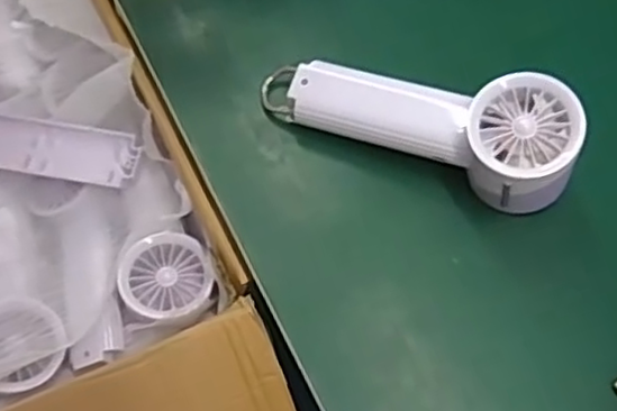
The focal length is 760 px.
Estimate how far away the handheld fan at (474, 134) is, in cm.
44.9
